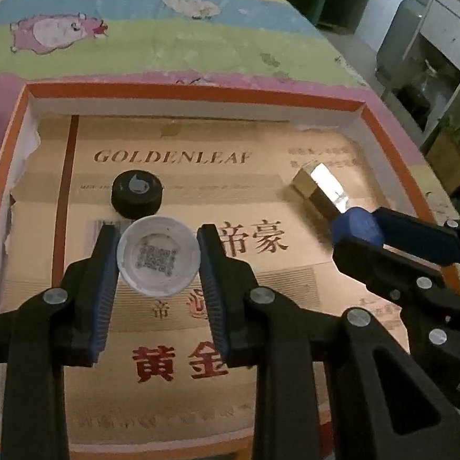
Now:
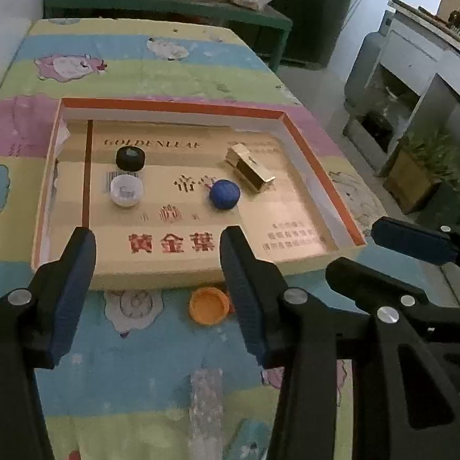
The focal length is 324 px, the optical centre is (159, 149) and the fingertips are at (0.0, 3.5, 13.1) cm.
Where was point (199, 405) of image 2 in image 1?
out of view
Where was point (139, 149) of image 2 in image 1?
[152, 174]
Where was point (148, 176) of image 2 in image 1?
[167, 225]
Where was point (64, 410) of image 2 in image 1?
out of view
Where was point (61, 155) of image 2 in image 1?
[22, 184]
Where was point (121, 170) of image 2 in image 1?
[120, 218]
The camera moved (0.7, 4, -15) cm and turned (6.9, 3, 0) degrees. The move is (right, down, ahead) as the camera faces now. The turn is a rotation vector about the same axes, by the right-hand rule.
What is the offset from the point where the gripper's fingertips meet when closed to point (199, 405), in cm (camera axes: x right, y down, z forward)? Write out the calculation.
In image 1: out of view, so can't triangulate
Depth by eye ≈ 15.9 cm
Right of the camera ≈ 2.6 cm
Down from the camera ≈ 16.5 cm
From the fingertips = (right, down, depth) - fingertips = (2.6, 16.5, 15.9) - (0.0, 3.5, 13.1) = (2.6, 13.0, 2.8) cm
Would the fingertips close on that exact spot? no
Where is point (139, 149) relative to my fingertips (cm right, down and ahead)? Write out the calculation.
In image 1: (152, 174)
Lens distortion: small
Without the rotation = (152, 174) rotated by (-6.9, -3, 0) degrees = (135, 214)
Shift in y = 214 - 149 = 65 px
Pixels from centre = 214 - 149 = 65 px
Depth = (focal length * move down - pixels from centre * move ahead) / shift = (324 * 4 - 65 * (-15)) / 65 = (1296 - (-975)) / 65 = 2271 / 65 = 34.9 cm
Right of the camera = (x - centre x) * depth / focal length = (139 - 159) * 34.9 / 324 = -2.2 cm
Down from the camera = (y - centre y) * depth / focal length = (149 - 149) * 34.9 / 324 = 0.0 cm
From the fingertips = (right, down, depth) - fingertips = (-2.2, 0.0, 34.9) - (0.0, 3.5, 13.1) = (-2.2, -3.5, 21.8) cm
Would the fingertips close on that exact spot? no
